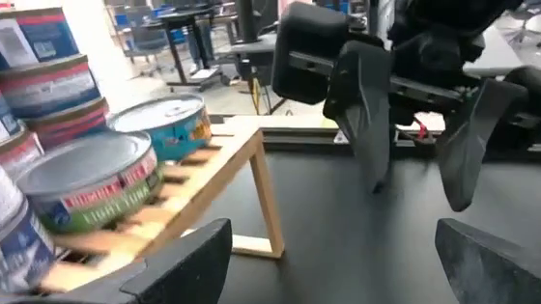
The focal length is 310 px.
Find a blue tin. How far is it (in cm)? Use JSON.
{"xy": [24, 244], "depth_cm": 15.3}
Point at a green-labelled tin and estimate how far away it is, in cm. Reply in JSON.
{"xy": [90, 182], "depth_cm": 18.3}
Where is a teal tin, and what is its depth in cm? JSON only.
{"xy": [170, 116], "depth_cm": 27.2}
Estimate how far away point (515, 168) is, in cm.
48.3
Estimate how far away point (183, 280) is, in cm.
7.3
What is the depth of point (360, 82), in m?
0.17
